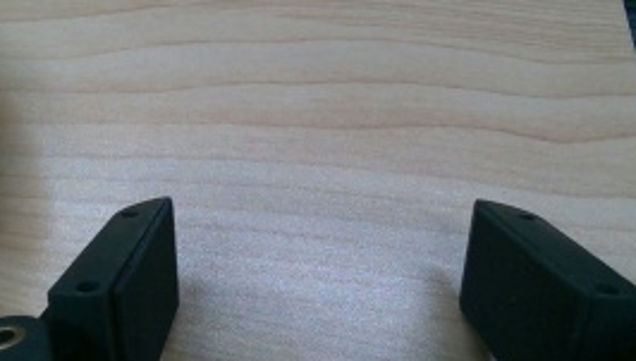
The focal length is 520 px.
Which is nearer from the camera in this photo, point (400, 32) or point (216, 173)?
point (216, 173)

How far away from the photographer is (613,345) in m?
0.066

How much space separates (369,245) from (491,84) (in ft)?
0.193

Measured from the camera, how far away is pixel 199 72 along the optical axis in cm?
13.9

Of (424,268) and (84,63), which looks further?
(84,63)

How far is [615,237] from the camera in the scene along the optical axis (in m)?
0.119

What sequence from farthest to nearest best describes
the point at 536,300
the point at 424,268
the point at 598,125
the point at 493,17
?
the point at 493,17
the point at 598,125
the point at 424,268
the point at 536,300

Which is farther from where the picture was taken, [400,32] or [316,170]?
[400,32]

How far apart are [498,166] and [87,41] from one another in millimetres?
114

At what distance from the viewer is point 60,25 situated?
0.477ft

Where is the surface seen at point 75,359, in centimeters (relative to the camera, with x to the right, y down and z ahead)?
(-3.1, 2.3, 6.2)

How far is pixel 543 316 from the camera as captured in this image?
73mm

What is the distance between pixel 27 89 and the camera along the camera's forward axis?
0.132 meters

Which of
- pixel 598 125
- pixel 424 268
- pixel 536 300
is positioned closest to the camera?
pixel 536 300

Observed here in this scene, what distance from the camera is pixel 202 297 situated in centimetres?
10.6

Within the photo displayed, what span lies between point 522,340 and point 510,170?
59mm

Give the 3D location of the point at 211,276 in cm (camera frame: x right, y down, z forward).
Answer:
(-2.3, 2.0, 10.8)

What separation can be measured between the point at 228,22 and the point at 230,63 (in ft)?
0.052

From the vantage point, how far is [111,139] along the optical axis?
0.410 feet

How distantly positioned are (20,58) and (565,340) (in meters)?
0.143

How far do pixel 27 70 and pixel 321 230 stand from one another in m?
0.091

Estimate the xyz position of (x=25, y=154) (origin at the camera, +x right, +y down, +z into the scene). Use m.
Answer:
(-0.071, -0.006, 0.121)

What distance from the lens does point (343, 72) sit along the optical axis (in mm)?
142
